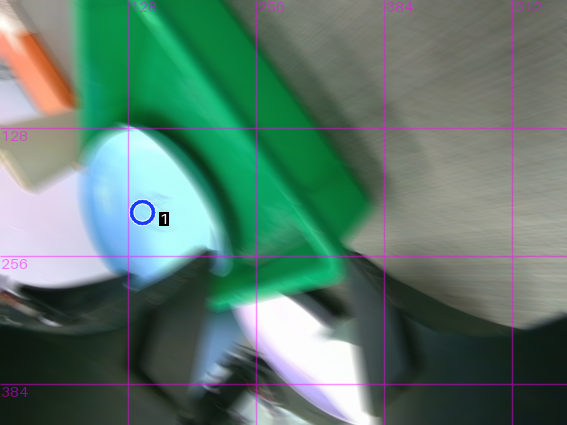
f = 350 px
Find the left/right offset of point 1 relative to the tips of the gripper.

left: 7.0 in

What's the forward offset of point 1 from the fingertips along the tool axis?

7.7 in

